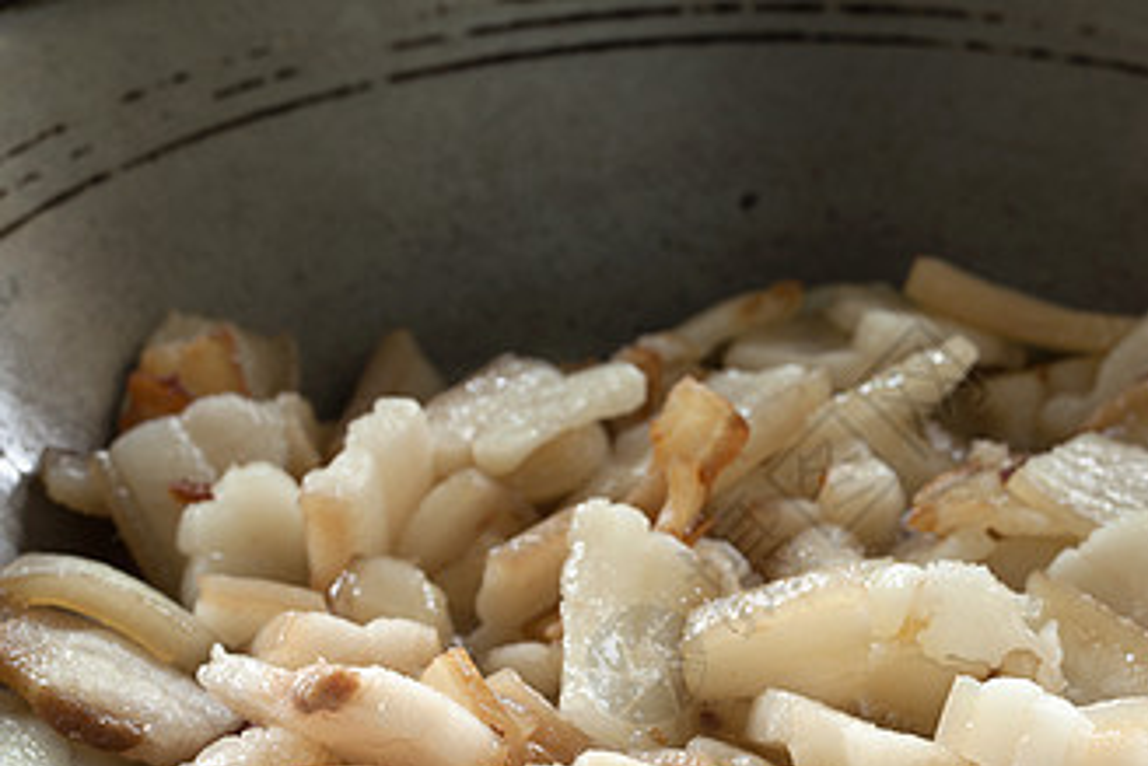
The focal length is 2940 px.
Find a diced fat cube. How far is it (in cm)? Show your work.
Location: (866, 638)
Endpoints: (684, 648), (1051, 638)
Span in the image = sqrt((1051 - 684)**2 + (648 - 638)**2) = 367 px
Physical span ~ 4.4 cm
Depth = focal length * physical span / span in the image = 2940 * 4.4 / 367 = 35.2 cm
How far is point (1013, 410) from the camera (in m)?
0.437
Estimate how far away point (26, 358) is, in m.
0.404
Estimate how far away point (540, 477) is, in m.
0.404
